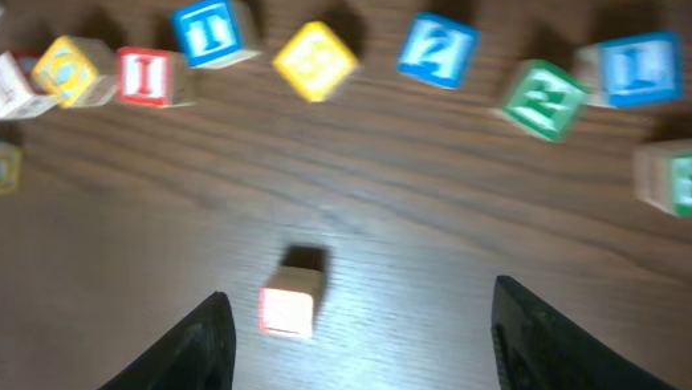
(1) how far ahead of the gripper tips is the wooden block located at (76,66) along its axis
Tell me briefly.
Solution: 0.164m ahead.
(2) How far off are the gripper fingertips from the red-edged block located at (155,73)? Tell me briefly.
Solution: Something like 0.190m.
(3) So is the wooden block located at (76,66) left of the fingers, or right of them? Tell me briefly.
Solution: Pretty sure it's left.
